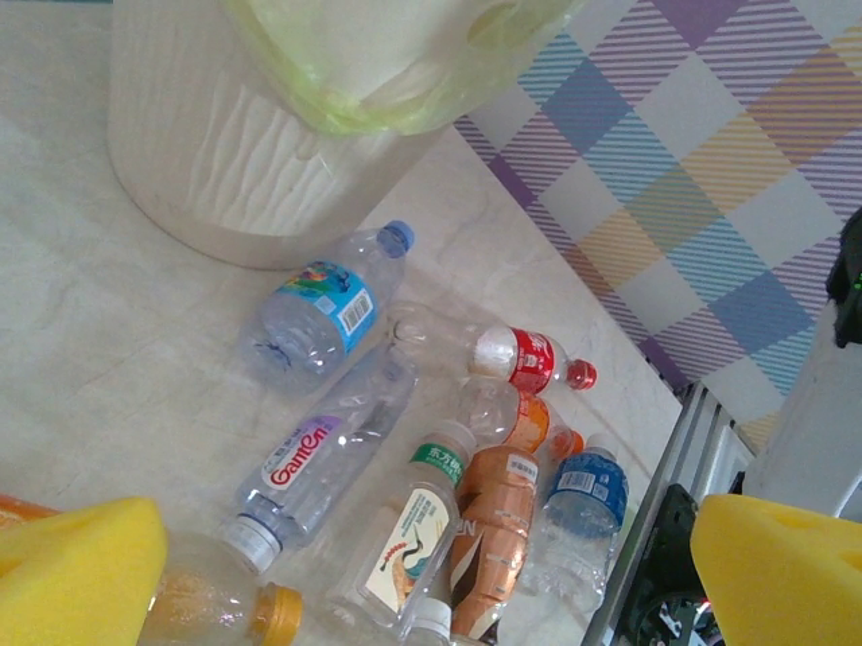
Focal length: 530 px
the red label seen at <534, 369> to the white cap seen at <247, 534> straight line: 28.0 centimetres
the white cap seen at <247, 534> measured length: 3.2 centimetres
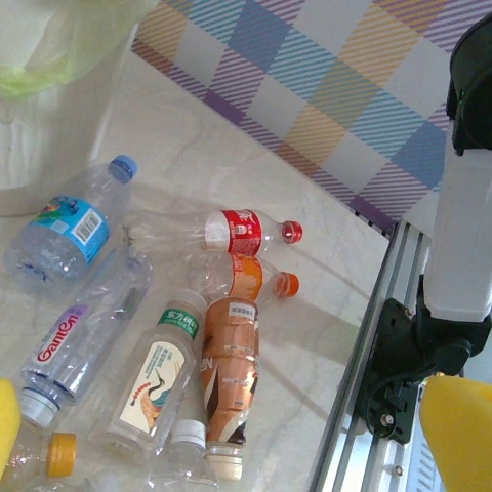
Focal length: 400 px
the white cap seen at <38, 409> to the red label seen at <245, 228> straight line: 28.3 centimetres
